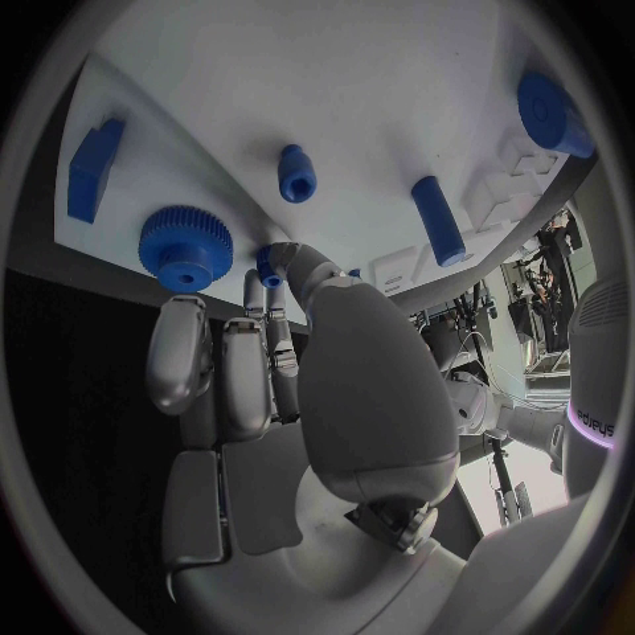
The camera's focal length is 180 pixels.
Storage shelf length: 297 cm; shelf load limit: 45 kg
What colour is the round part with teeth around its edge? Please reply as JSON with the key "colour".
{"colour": "blue"}
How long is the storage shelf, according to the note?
297 cm
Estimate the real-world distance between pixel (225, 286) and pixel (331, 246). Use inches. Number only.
4.0
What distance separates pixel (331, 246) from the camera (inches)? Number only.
5.0
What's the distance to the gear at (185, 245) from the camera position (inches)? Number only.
3.1
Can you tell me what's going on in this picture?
A grey robotic hand is reaching toward several plastic-looking parts laid out on a pale surface, with cables and equipment in the background.
